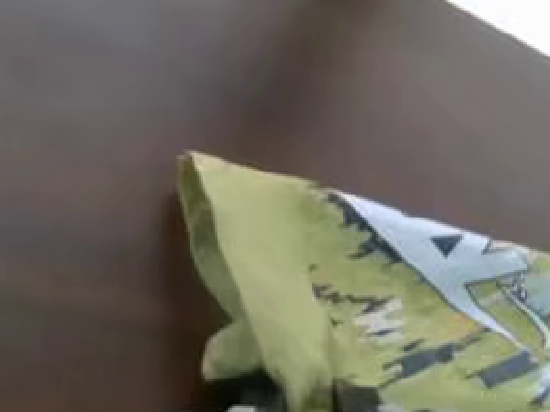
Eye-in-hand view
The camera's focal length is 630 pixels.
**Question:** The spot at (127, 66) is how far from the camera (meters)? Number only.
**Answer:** 0.303

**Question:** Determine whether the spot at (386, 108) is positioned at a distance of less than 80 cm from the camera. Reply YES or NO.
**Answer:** YES.

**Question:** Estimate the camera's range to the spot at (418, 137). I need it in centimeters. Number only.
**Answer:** 38.1

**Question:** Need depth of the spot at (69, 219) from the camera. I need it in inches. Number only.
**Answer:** 9.5

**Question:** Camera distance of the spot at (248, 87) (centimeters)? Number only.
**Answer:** 33.5

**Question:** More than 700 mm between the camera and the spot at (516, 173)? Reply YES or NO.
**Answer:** NO.

